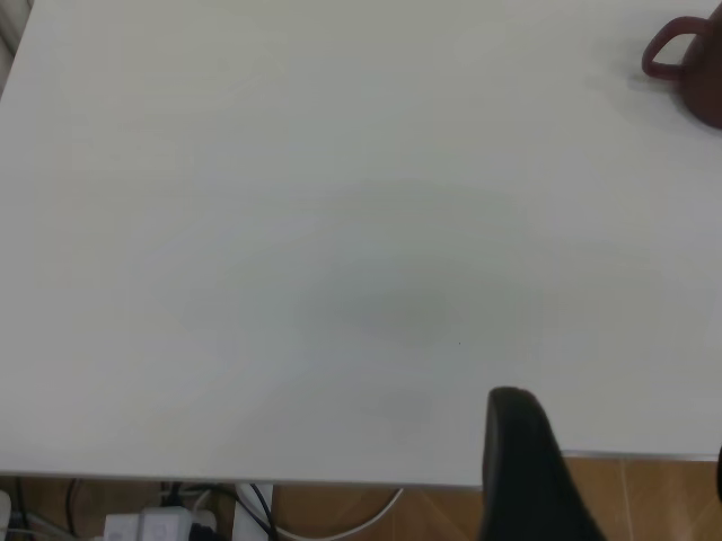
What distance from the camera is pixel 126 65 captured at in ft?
1.918

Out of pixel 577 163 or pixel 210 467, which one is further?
pixel 577 163

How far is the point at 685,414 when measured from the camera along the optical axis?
46.2 centimetres

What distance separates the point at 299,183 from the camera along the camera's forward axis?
536 millimetres

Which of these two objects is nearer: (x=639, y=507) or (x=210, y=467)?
(x=210, y=467)

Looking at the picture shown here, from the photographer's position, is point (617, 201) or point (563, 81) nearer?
point (617, 201)

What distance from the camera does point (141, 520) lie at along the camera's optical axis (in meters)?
1.269

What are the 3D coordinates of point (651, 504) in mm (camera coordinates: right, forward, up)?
(553, 1365, -442)

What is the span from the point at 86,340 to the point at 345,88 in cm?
28.4

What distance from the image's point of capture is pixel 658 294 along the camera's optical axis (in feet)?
1.635

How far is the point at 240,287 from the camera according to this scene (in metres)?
0.498

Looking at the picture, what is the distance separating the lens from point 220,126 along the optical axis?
55.8 cm

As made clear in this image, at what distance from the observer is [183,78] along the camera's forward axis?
579mm

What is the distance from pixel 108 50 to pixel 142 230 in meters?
0.183

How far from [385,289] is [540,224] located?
12.9cm

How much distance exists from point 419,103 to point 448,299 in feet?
0.581

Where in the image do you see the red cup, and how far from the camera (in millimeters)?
[690,71], 551 millimeters

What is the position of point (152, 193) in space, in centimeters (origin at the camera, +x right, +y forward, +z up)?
(-16.5, 53.1, 6.6)
